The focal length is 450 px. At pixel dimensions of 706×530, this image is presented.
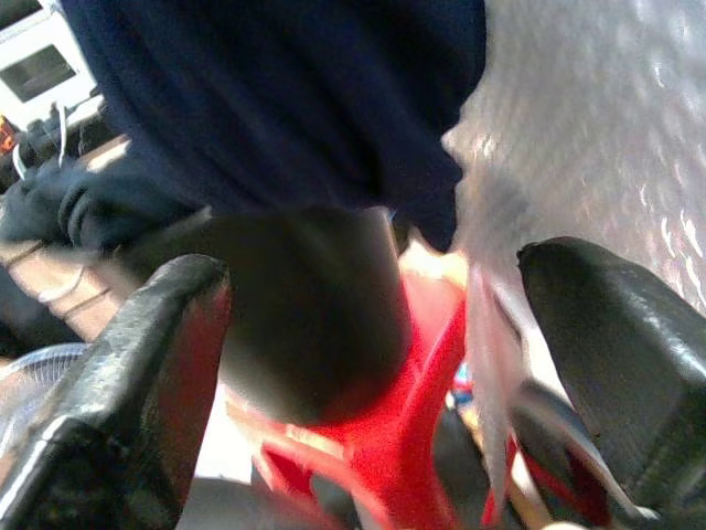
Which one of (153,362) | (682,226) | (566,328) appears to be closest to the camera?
(153,362)

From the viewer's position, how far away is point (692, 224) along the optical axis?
0.12m

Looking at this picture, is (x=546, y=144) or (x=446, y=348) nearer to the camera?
(x=546, y=144)

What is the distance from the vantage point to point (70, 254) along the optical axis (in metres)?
0.29

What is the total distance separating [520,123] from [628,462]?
11.2 centimetres

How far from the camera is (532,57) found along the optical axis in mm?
128

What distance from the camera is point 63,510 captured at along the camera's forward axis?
0.170ft

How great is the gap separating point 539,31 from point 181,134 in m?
0.10

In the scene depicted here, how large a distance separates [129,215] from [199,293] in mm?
213

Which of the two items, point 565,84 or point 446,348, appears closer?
point 565,84

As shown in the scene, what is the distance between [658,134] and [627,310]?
2.62 inches

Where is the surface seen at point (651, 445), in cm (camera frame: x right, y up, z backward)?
(4.2, -2.7, -6.3)

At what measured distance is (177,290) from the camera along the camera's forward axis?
0.07 metres

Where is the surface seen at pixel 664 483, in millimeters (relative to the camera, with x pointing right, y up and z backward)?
(44, -32, -63)

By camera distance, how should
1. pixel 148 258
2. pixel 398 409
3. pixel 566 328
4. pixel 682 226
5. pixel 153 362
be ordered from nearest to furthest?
pixel 153 362 < pixel 566 328 < pixel 682 226 < pixel 148 258 < pixel 398 409

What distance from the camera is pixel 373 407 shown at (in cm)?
43.5

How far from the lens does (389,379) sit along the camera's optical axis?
0.43 meters

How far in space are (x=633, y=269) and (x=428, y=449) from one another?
41.1 centimetres

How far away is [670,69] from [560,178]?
5.2 centimetres

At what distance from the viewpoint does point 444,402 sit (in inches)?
17.68

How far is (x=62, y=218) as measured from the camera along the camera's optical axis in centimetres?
27.4

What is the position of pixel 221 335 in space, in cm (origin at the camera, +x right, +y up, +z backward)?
(-2.7, -1.6, -9.2)

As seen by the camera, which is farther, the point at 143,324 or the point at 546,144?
the point at 546,144
